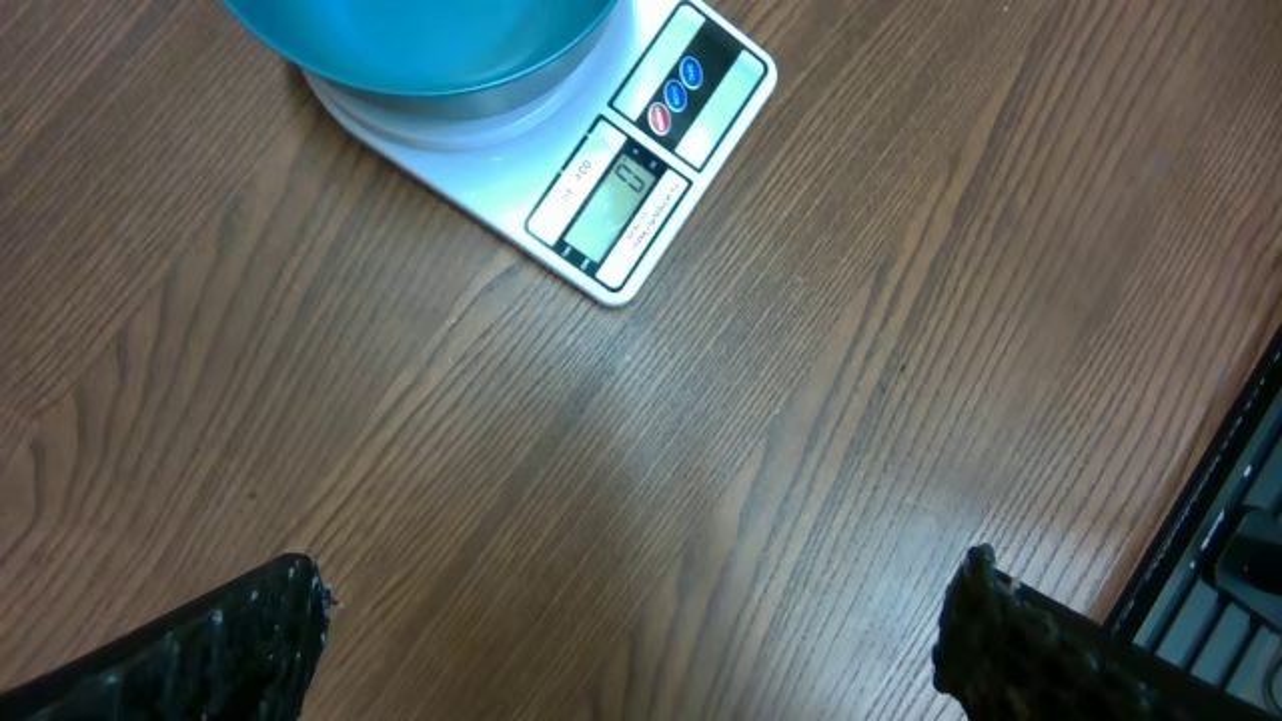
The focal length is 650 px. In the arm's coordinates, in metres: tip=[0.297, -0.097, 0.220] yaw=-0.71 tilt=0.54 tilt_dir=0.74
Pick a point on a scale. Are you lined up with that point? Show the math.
Scale: pixel (581, 171)
Where the gripper would land: (608, 467)
Offset right in the image: about -0.014 m
Offset up in the image: about 0.141 m
Image right, in the arm's axes = (cos(yaw), sin(yaw)) = (cos(-0.71), sin(-0.71)) = (0.758, -0.652)
Image up, in the arm's axes = (-sin(yaw), cos(yaw)) = (0.652, 0.758)
Move = offset right * image right + offset up * image up = -0.014 * (0.758, -0.652) + 0.141 * (0.652, 0.758) = (0.081, 0.116) m
Target = tip + move = (0.297, -0.097) + (0.081, 0.116) = (0.378, 0.019) m
Length of the move = sqrt(0.081^2 + 0.116^2) = 0.141 m
Lined up (within 0.02 m)? 0.141 >= 0.02, so no
